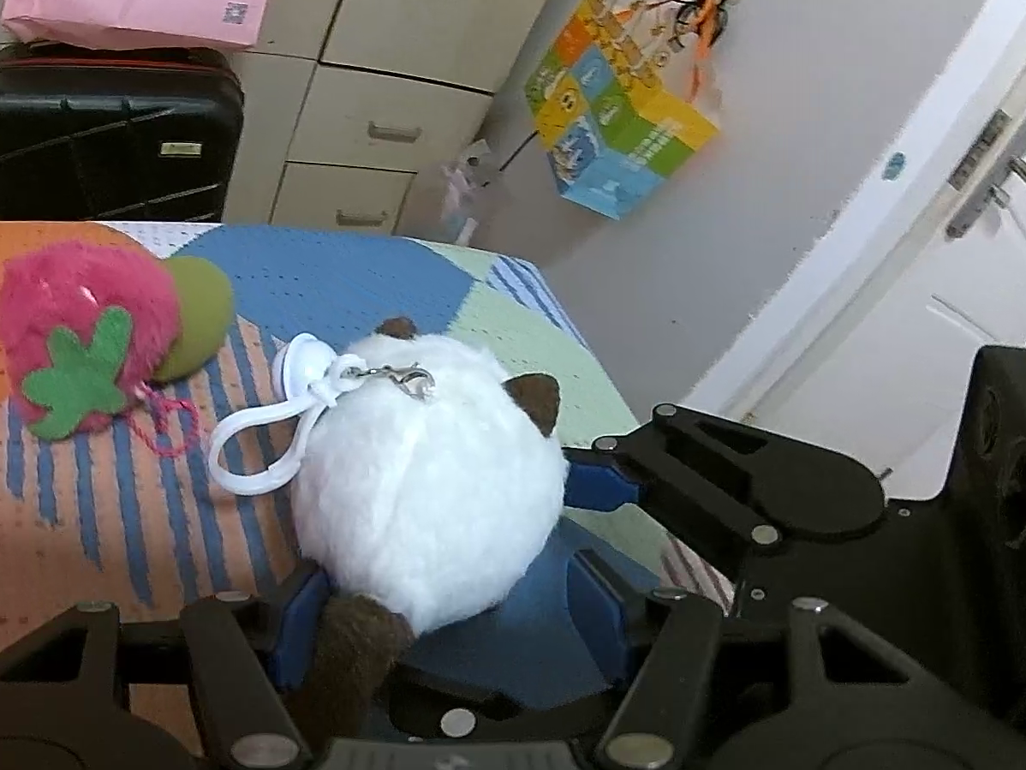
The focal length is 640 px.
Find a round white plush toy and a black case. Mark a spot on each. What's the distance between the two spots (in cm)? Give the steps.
Round white plush toy: pixel (428, 504), depth ~ 13.7 cm
Black case: pixel (66, 133), depth ~ 56.4 cm
Difference in the image plane ~ 53.3 cm
Depth difference = 56.4 - 13.7 = 42.7 cm
Distance = sqrt(difference in the image plane**2 + depth difference**2) = sqrt(53.3**2 + 42.7**2) = 68.3 cm
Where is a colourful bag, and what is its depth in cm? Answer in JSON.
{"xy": [613, 133], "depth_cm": 68.3}
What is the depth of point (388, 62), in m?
0.913
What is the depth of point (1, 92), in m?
0.505
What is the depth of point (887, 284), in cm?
63.7
